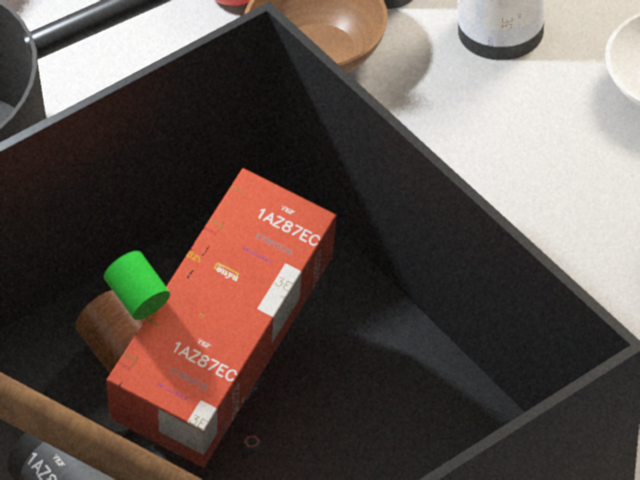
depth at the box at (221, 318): 1.55 metres
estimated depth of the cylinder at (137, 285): 1.53 metres
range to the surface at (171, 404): 1.52 metres
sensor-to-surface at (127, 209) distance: 1.70 metres
